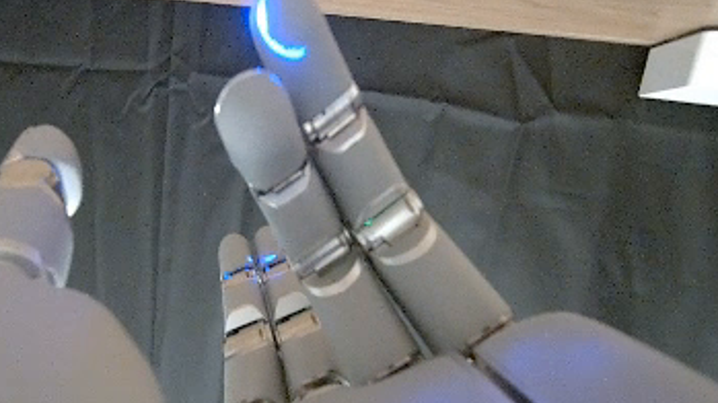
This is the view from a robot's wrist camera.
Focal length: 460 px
the depth at point [433, 132]? Answer: 53.3 cm or so.
how far is it point [420, 35] to point [433, 132] Answer: ~9.1 cm
What's the camera's distance to point [618, 295]? Answer: It's about 55.8 cm away.
Give me the depth of point [509, 97]. Answer: Depth: 53.5 cm.
Estimate depth: point [85, 247]. Answer: Somewhere near 54.0 cm.
Compute the depth of point [593, 167] in camera coordinates. Answer: Maybe 54.6 cm.
Can you tell if point [420, 35] is more than 93 cm away from the camera? True or false? Answer: false
